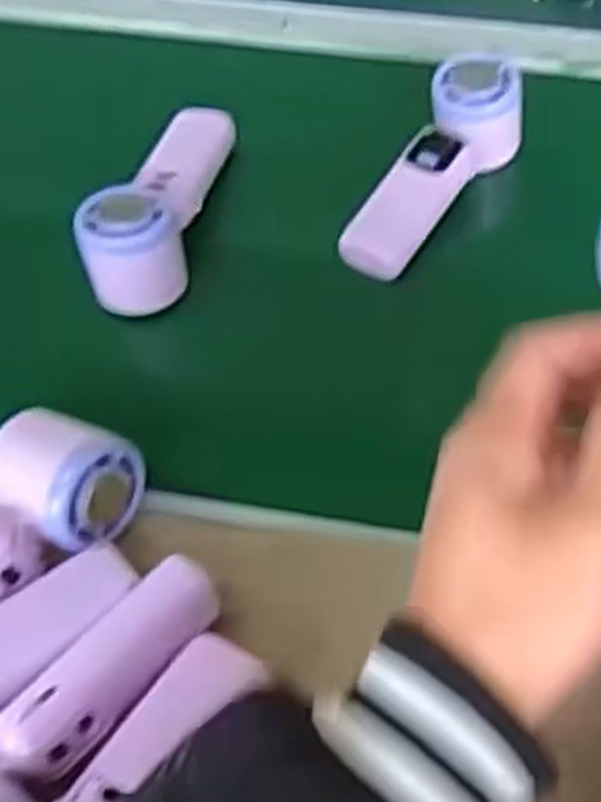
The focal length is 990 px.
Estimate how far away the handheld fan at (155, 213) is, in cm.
61.2
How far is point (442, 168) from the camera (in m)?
0.590
